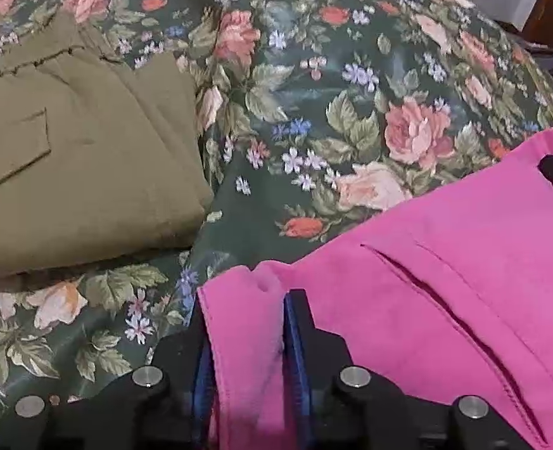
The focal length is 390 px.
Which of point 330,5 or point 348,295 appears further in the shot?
point 330,5

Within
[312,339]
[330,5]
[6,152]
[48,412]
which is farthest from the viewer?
[330,5]

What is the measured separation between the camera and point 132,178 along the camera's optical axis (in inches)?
7.26

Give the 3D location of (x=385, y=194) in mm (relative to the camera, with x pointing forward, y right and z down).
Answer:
(221, 64, -18)

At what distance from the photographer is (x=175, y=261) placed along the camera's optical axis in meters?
0.189

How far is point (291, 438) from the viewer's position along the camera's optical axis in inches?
3.47

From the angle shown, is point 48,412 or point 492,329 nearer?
point 48,412

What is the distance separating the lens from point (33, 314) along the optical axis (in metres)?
0.153

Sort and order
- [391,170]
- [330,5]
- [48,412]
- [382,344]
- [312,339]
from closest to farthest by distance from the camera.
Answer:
[48,412]
[312,339]
[382,344]
[391,170]
[330,5]

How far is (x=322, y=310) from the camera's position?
0.125m

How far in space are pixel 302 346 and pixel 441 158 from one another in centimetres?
21.2

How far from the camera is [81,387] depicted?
0.467 ft

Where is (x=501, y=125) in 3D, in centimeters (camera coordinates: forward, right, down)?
(29.5, 20.0, -8.5)

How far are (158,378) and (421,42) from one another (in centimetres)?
32.0

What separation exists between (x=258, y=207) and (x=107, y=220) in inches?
2.95

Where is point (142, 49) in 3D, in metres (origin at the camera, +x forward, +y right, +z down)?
(0.305, -0.117, -0.154)

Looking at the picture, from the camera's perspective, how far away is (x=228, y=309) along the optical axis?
0.106 m

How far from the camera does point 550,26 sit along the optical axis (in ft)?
5.088

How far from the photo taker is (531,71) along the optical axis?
0.365 metres

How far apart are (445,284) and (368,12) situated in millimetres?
252

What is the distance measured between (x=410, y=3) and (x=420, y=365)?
0.348m

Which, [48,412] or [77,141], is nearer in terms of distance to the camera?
[48,412]

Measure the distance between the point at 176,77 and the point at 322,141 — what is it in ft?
0.365
